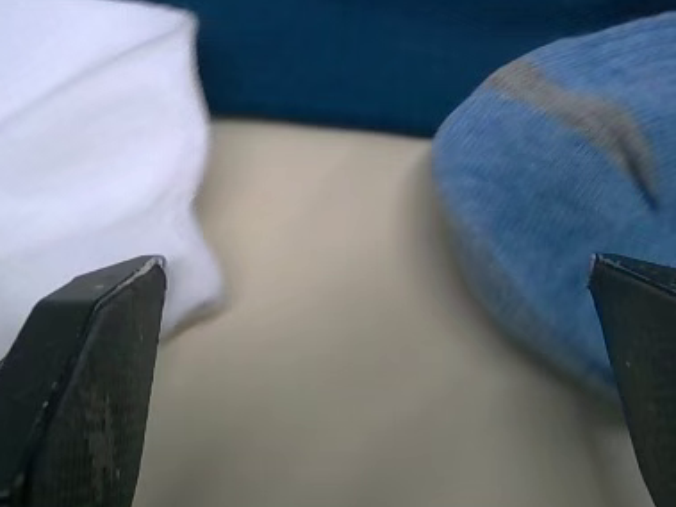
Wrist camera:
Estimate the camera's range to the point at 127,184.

about 12.3 centimeters

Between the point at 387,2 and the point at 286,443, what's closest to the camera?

the point at 286,443

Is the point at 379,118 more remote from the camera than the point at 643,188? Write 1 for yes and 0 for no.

1

